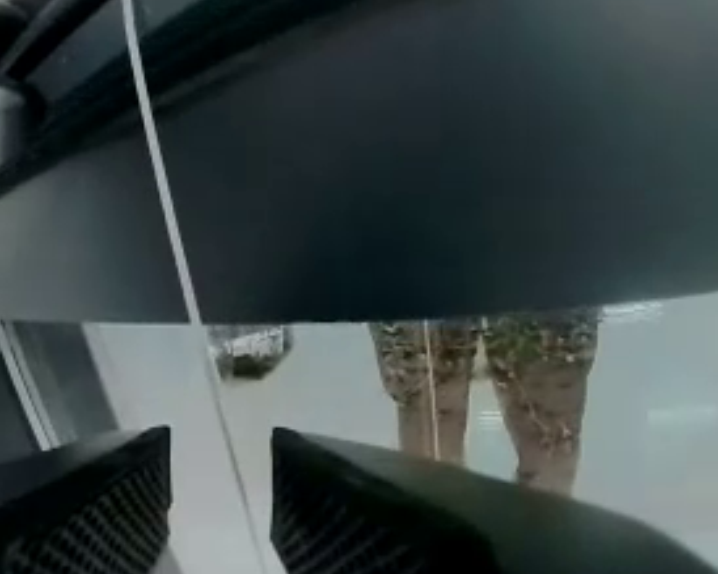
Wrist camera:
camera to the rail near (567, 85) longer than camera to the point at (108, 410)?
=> no
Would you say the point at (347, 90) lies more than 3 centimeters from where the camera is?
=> yes
